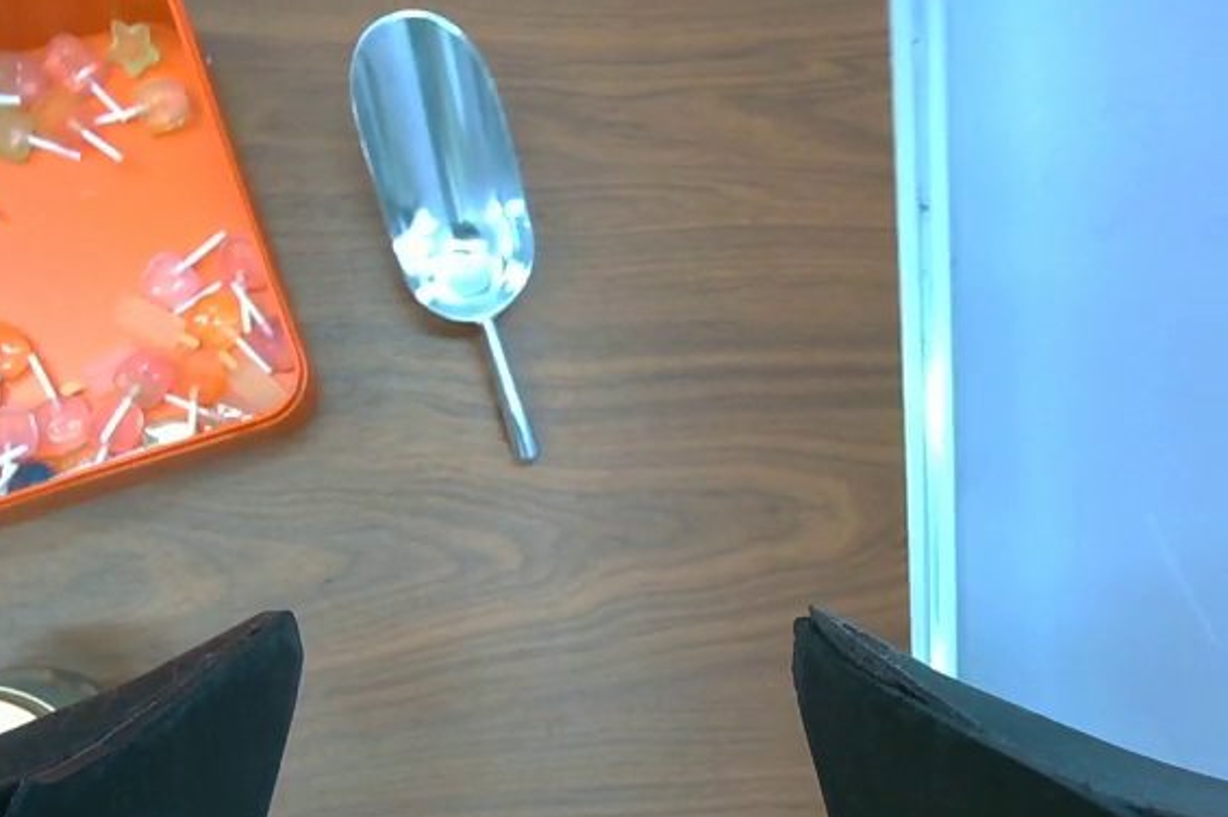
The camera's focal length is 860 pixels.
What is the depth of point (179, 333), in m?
0.361
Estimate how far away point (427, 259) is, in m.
0.352
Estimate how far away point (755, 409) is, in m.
0.412
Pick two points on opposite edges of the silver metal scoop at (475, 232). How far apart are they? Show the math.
True size ≈ 5.9 cm
Edges: (395, 257), (528, 217)
Size in pixels = √((528 − 395)² + (257 − 217)²) = 139 px
